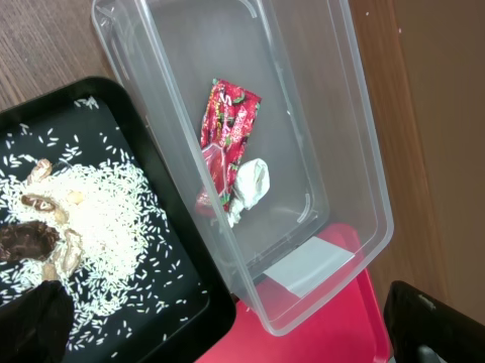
Query: After going 17 cm forward, am I still short of the red wrapper?
Result: yep
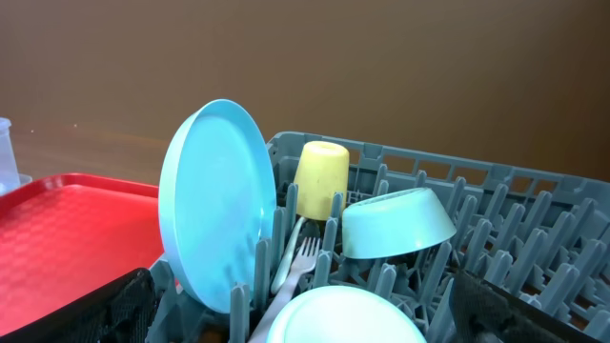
Query: After going 10 cm forward, am I still short of the fork at (303, 265)?
Result: yep
